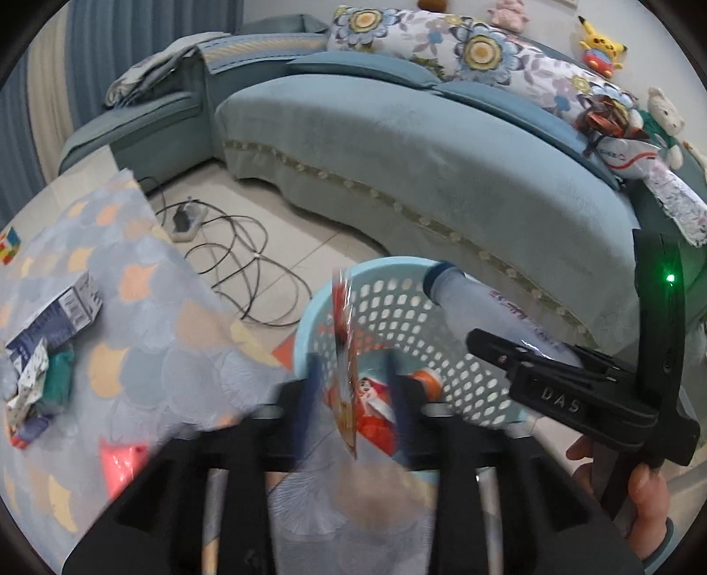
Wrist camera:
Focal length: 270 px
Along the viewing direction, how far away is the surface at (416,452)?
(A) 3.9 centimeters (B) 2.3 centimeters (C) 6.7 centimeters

(C)

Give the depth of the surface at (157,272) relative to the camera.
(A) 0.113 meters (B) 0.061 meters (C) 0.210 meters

(C)

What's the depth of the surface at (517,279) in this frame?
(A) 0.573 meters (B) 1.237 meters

(A)

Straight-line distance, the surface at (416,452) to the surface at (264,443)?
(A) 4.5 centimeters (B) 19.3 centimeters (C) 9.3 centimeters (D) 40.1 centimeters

(A)

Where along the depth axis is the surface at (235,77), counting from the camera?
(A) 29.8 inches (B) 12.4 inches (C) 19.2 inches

(A)

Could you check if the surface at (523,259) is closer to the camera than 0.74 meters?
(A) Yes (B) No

(A)

